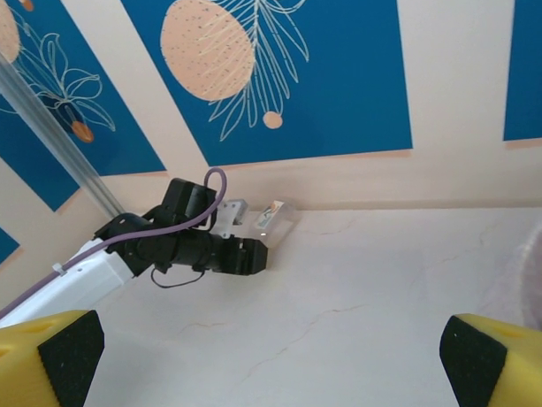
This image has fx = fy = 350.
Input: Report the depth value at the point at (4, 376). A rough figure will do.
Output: Estimated at 6 centimeters.
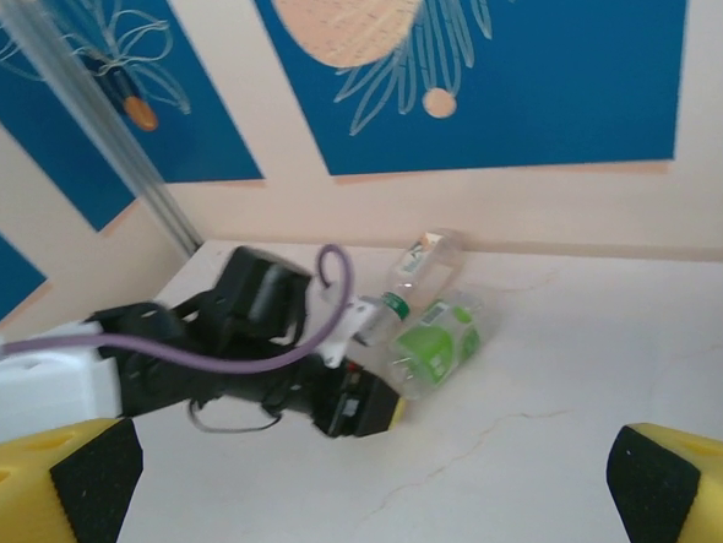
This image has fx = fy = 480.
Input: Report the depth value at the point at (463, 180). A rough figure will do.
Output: Estimated at 59 centimeters.
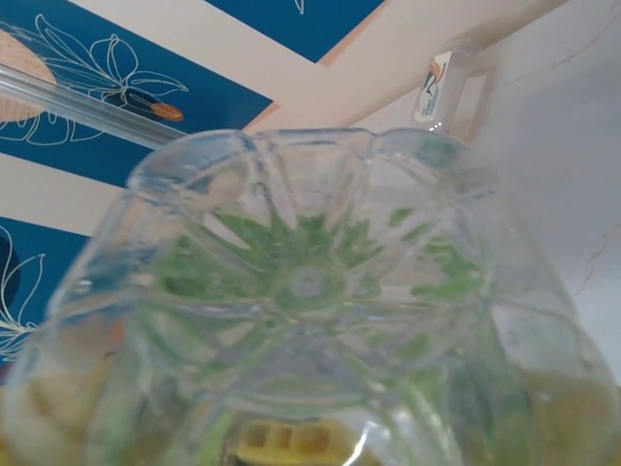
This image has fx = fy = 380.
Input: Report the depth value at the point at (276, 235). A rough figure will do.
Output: Estimated at 23 centimeters.
